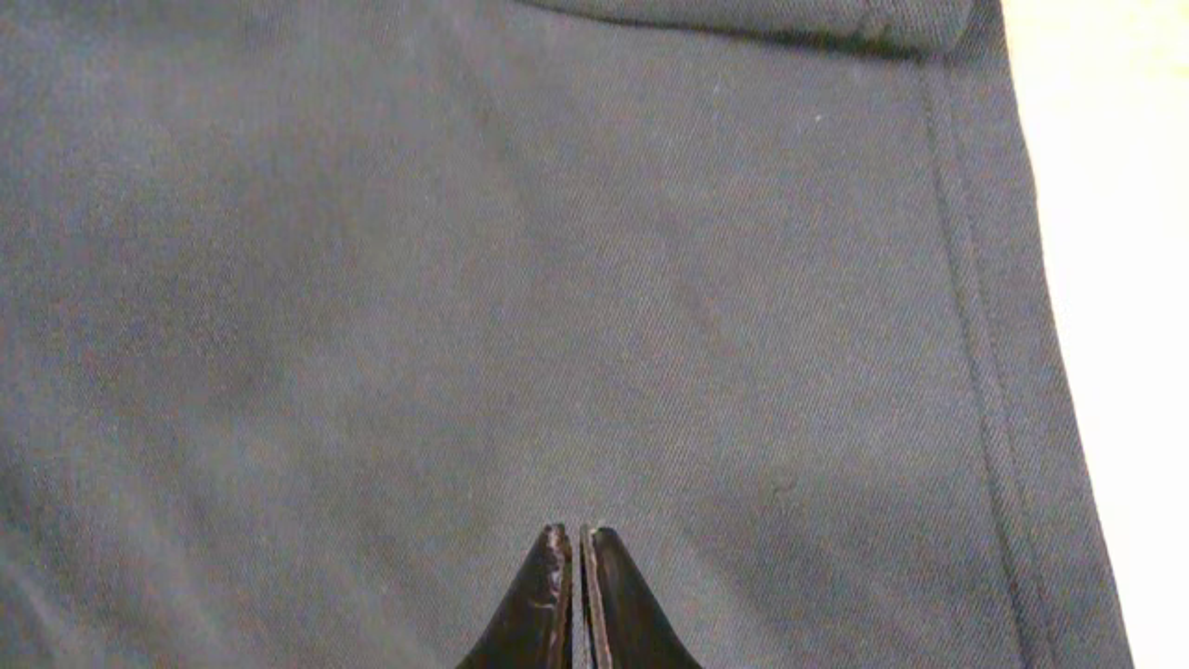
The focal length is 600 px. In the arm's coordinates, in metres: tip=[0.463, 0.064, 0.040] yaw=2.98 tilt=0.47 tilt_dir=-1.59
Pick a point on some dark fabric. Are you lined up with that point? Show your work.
Dark fabric: pixel (480, 268)
Spot straight below the gripper: (604, 485)
Gap right in the picture ≈ -0.031 m
Gap up in the picture ≈ 0.053 m
Picture right, in the arm's axes = (cos(yaw), sin(yaw)) = (cos(2.98), sin(2.98)) = (-0.987, 0.161)
Picture up, in the arm's axes = (-sin(yaw), cos(yaw)) = (-0.161, -0.987)
Move = gap right × picture right + gap up × picture up = -0.031 × (-0.987, 0.161) + 0.053 × (-0.161, -0.987) = (0.022, -0.057) m
Target = tip + move = (0.463, 0.064) + (0.022, -0.057) = (0.485, 0.007) m
Distance to move = √(0.022² + (-0.057)²) = 0.061 m
Lined up (within 0.02 m)? 0.061 ≥ 0.02, so no
